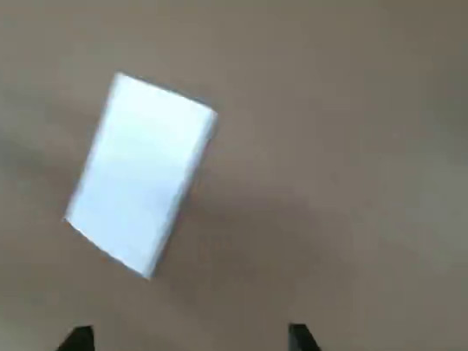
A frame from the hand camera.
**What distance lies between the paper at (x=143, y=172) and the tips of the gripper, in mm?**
About 287 millimeters.

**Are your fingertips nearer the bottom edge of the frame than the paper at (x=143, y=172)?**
Yes.

